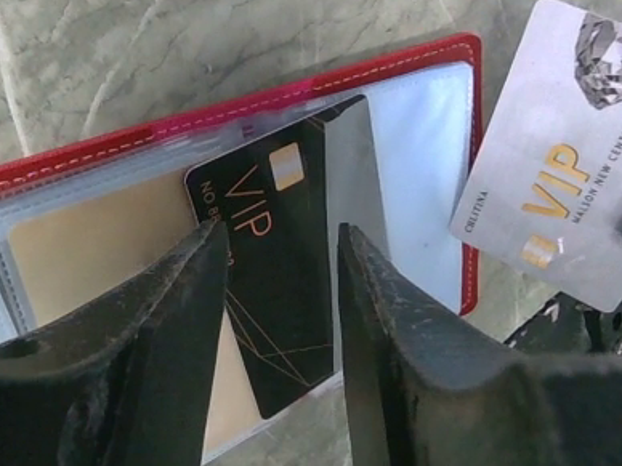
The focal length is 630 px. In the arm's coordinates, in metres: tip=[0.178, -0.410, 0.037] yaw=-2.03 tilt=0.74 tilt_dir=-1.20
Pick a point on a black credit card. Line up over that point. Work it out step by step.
Black credit card: at (266, 186)
Going straight down, the gripper lands at: (281, 219)
Error right in the picture ≈ -0.004 m
Error up in the picture ≈ 0.010 m
Picture right, in the arm's axes = (cos(yaw), sin(yaw)) = (cos(-2.03), sin(-2.03)) = (-0.443, -0.896)
Picture up, in the arm's axes = (-sin(yaw), cos(yaw)) = (0.896, -0.443)
Move = error right × picture right + error up × picture up = -0.004 × (-0.443, -0.896) + 0.010 × (0.896, -0.443) = (0.011, -0.001) m
New position = tip + move = (0.178, -0.410) + (0.011, -0.001) = (0.189, -0.411) m
Length of the move = √(0.011² + (-0.001)²) = 0.011 m
Lined up already (within 0.02 m)? 0.011 < 0.02, so yes
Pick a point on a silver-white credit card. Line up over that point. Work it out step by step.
Silver-white credit card: at (616, 122)
Going straight down, the gripper lands at: (281, 219)
Error right in the picture ≈ 0.073 m
Error up in the picture ≈ 0.025 m
Picture right, in the arm's axes = (cos(yaw), sin(yaw)) = (cos(-2.03), sin(-2.03)) = (-0.443, -0.896)
Picture up, in the arm's axes = (-sin(yaw), cos(yaw)) = (0.896, -0.443)
Move = error right × picture right + error up × picture up = 0.073 × (-0.443, -0.896) + 0.025 × (0.896, -0.443) = (-0.010, -0.076) m
New position = tip + move = (0.178, -0.410) + (-0.010, -0.076) = (0.168, -0.486) m
Length of the move = √((-0.010)² + (-0.076)²) = 0.077 m
Lined up already (within 0.02 m)? 0.077 ≥ 0.02, so no
